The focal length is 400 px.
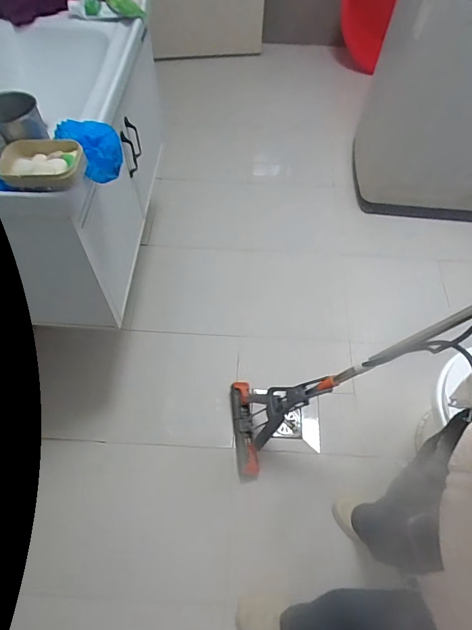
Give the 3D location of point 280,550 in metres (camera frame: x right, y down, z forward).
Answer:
(0.122, 0.645, 1.082)

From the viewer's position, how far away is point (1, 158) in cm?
67.1

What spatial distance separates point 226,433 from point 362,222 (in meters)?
1.030

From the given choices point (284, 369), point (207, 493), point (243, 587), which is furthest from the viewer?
point (284, 369)

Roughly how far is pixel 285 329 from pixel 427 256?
0.650 meters

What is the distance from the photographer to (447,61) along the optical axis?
1165mm

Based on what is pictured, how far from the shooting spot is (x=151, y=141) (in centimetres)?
163.0

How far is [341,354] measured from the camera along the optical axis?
1.350m

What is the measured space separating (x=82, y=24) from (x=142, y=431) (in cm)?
113.4

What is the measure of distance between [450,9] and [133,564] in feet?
5.542

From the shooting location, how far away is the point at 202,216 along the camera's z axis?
1.863 m

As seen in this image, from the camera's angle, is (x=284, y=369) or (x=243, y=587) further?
(x=284, y=369)

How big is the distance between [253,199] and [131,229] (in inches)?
30.44

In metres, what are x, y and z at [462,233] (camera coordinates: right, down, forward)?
(0.926, -0.333, 1.628)

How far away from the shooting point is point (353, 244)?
164.7 centimetres

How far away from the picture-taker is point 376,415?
1.283 metres

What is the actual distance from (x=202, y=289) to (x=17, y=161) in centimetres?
103.3

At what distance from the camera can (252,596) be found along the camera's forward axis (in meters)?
1.022

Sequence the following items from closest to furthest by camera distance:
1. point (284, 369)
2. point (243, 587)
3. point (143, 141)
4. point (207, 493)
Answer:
1. point (243, 587)
2. point (207, 493)
3. point (284, 369)
4. point (143, 141)

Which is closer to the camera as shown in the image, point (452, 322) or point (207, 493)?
point (452, 322)

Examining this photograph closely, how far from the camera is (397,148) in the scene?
56.72 inches

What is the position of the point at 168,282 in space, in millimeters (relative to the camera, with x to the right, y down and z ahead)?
(-272, -131, 1618)

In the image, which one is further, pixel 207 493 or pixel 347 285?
pixel 347 285
